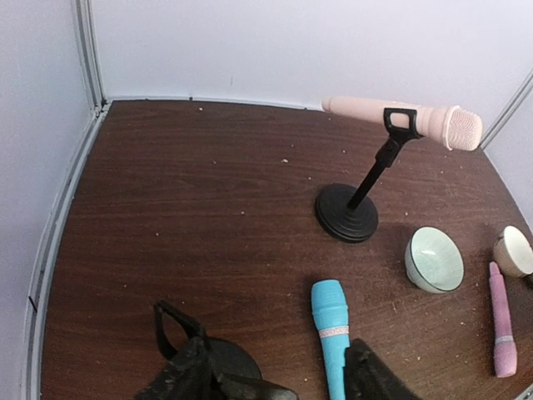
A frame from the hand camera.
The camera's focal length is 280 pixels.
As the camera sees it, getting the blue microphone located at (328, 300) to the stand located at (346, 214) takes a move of 4.9 centimeters right, 10.2 centimeters up and 11.1 centimeters forward.
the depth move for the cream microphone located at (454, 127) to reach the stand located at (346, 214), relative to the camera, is farther
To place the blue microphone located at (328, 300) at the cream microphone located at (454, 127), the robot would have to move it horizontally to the right in the image.
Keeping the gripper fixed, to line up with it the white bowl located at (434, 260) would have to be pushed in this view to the left.
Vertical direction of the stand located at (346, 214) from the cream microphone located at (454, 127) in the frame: down
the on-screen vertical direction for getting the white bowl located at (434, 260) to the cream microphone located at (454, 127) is up
